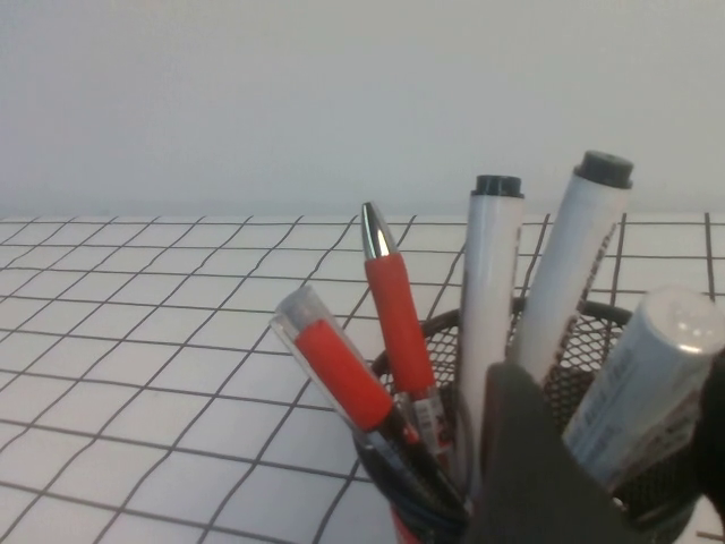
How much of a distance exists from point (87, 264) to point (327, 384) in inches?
17.57

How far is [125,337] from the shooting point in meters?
0.436

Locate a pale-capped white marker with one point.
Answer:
(646,374)

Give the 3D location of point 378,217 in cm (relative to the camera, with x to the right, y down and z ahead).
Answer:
(0.7, -1.8, 19.2)

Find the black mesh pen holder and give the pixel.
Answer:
(583, 336)

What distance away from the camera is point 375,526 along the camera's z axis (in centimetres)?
27.8

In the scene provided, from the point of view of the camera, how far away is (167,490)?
1.032 ft

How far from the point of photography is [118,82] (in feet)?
1.769

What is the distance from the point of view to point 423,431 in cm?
18.8

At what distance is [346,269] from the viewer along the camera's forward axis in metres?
0.453

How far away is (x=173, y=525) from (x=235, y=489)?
0.029 metres

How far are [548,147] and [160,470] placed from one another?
307mm

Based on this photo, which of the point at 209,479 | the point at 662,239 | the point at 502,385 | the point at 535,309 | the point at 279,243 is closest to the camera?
the point at 502,385

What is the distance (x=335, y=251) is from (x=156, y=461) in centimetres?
20.0

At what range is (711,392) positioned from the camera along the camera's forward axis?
11.6 cm

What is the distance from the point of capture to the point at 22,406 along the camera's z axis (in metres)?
0.394

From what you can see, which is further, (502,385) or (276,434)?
(276,434)

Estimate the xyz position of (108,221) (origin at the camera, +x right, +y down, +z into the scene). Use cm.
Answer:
(-22.1, -5.2, 62.1)

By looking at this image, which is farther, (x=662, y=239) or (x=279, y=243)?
(x=279, y=243)
